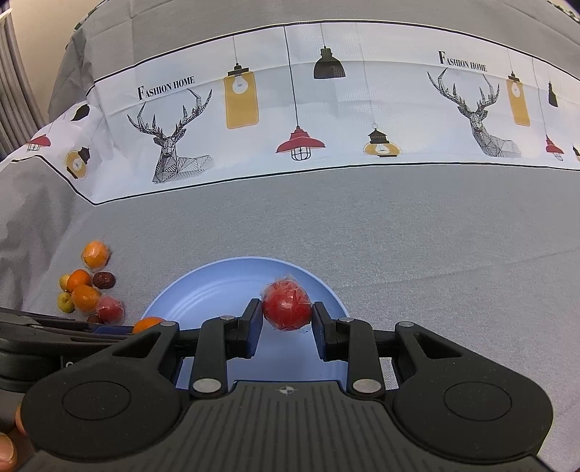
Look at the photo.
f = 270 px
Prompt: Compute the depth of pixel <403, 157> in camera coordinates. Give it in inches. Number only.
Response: 15.6

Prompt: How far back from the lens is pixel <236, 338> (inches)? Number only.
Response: 3.7

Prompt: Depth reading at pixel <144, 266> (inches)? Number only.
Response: 12.4

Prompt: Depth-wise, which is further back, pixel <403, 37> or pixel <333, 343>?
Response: pixel <403, 37>

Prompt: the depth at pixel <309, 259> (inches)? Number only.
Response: 11.4

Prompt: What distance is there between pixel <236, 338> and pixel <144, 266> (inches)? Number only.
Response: 10.8

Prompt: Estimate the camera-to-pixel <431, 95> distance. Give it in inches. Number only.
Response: 16.3

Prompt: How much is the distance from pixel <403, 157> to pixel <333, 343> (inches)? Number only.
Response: 15.3

